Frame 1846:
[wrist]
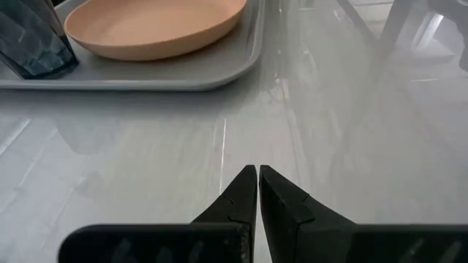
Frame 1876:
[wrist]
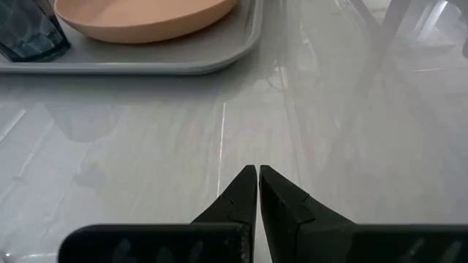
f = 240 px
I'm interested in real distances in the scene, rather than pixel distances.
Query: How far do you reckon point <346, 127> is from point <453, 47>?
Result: 17.4 cm
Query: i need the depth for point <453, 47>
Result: 25.1 cm
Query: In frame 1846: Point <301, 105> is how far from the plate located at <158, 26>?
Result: 25.8 cm
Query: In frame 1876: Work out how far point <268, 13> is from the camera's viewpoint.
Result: 32.0 cm
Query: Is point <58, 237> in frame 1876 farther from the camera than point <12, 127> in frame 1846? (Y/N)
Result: N
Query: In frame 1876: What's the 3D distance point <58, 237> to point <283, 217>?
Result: 16.2 cm
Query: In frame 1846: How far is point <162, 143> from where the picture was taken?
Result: 21.4 cm
